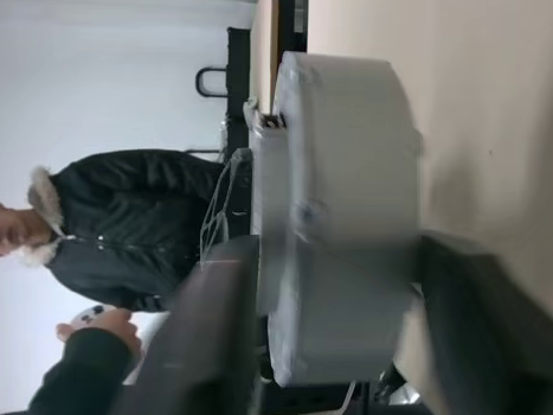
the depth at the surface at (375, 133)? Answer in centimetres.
That's 9.2 centimetres.

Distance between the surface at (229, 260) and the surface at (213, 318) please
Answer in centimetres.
Approximately 1.8 centimetres.

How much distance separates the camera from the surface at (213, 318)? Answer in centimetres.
Looks like 6.8 centimetres.

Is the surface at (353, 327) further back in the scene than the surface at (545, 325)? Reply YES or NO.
YES

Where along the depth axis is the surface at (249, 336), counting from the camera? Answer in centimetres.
It's roughly 7.3 centimetres from the lens.

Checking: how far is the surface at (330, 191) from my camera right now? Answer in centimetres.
The depth is 8.7 centimetres.

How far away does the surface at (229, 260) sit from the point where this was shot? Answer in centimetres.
Estimated at 8.6 centimetres.

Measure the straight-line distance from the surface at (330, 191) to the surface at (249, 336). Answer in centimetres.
Roughly 3.0 centimetres in a straight line.

